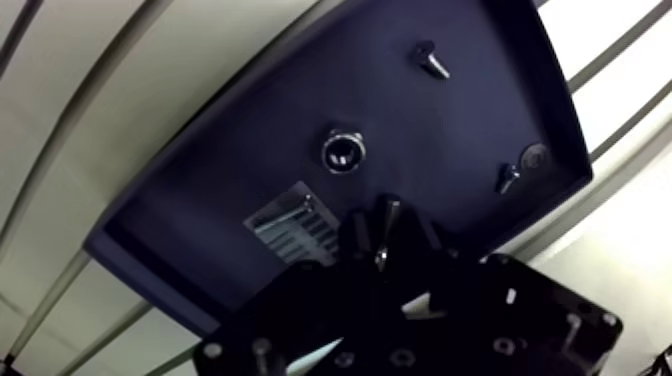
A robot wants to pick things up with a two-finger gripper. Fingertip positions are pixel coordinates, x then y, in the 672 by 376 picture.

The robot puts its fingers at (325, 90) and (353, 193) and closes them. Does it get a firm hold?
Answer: Yes

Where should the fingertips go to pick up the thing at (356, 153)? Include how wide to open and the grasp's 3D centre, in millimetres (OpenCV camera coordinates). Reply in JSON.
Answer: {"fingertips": [[294, 153], [386, 136]], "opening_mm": 39, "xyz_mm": [8, -20, 159]}

